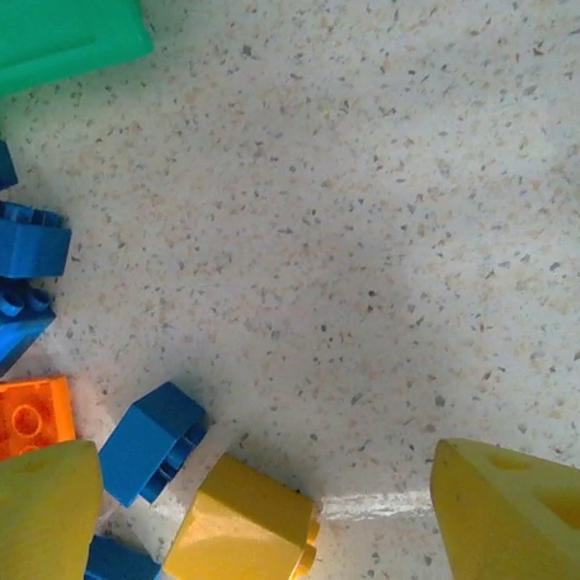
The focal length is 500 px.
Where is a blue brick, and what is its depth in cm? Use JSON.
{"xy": [147, 447], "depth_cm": 16.2}
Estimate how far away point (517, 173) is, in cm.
16.6
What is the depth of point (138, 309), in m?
0.195
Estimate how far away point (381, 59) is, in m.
0.173
